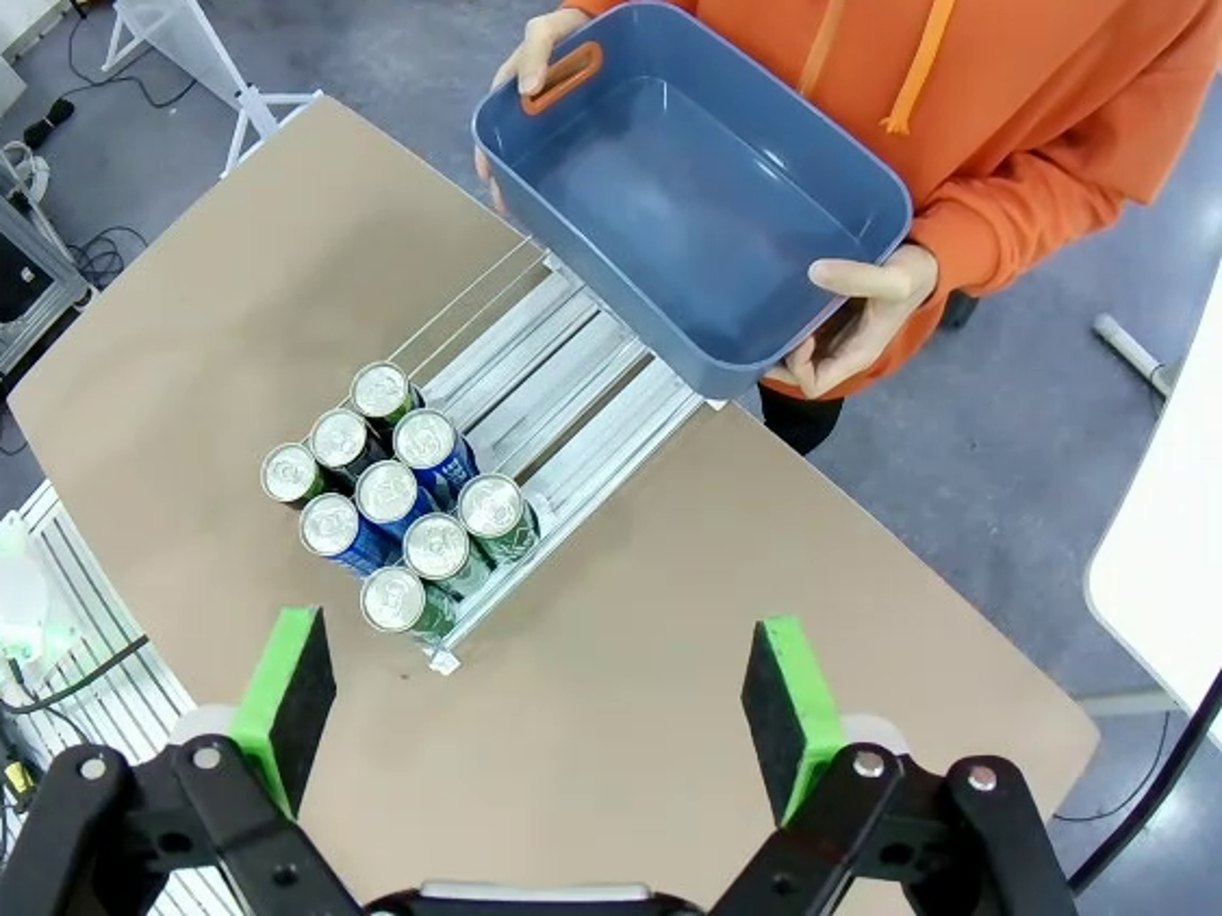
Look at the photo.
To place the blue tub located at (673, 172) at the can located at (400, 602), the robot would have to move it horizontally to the left in the image.
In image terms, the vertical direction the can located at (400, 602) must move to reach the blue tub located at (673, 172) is up.
